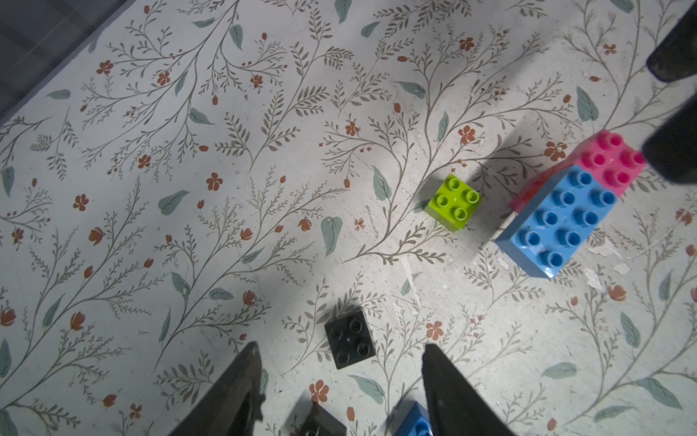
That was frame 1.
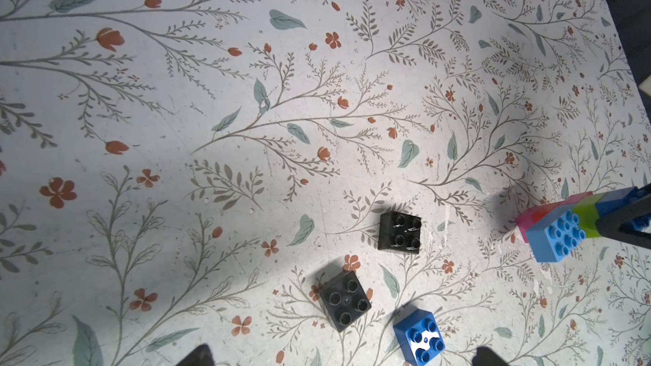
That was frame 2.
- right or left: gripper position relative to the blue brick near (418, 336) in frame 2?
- left
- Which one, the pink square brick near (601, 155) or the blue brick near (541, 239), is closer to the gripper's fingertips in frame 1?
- the blue brick
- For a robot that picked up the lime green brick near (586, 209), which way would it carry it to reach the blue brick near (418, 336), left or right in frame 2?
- left
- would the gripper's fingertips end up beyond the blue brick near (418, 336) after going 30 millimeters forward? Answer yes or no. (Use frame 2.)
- no
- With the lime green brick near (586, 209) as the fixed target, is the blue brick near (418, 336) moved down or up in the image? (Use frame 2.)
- up
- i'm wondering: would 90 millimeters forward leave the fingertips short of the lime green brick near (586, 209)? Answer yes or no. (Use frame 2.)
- yes
